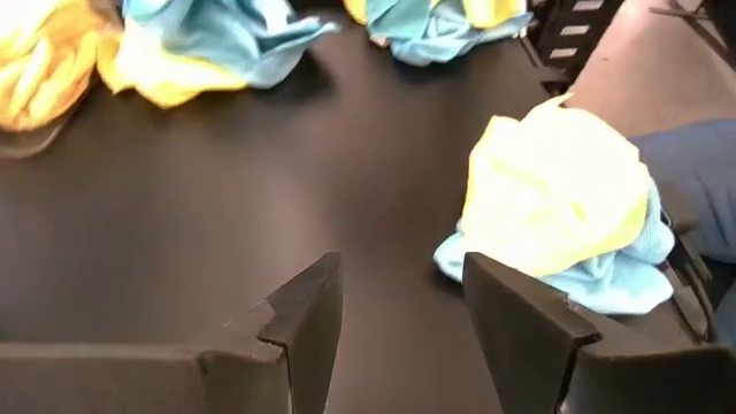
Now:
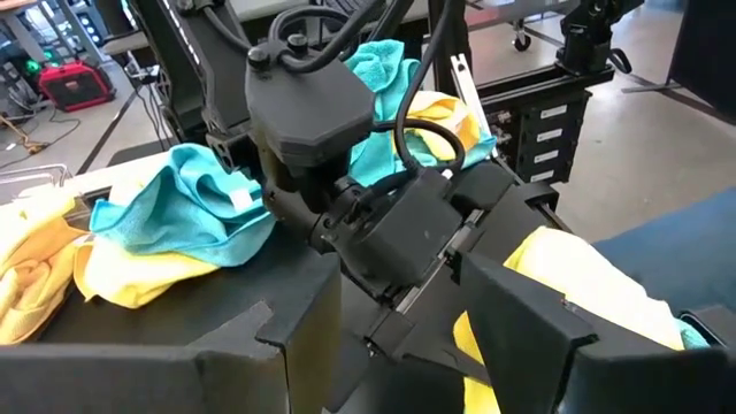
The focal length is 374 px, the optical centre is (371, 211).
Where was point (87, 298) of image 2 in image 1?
[115, 91]
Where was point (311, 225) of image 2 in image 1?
moved
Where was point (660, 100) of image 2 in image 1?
[682, 29]
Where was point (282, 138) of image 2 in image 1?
moved
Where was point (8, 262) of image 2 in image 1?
[40, 31]
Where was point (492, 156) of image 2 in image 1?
[519, 36]
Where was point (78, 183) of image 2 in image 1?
out of view
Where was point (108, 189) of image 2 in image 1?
out of view
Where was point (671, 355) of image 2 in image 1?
on the gripper
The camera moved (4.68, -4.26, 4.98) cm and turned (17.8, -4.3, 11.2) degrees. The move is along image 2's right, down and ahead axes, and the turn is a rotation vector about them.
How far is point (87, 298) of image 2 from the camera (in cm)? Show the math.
Same point in image 1: (115, 91)
Lens distortion: small
Without the rotation = (115, 91) rotated by (-17.8, 4.3, -11.2) degrees = (155, 258)
Shift in x = 155 - 87 = 68 px
Pixels from centre = 155 - 371 = -216 px
Depth = (focal length · move right - pixels from centre · move ahead) / shift = (374 · 4.68 - (-216) · 4.98) / 68 = (1750.32 - (-1075.68)) / 68 = 2826 / 68 = 41.6 cm
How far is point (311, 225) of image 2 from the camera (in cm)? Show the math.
Same point in image 1: it moved, so can't triangulate
Estimated depth ≈ 23.5 cm
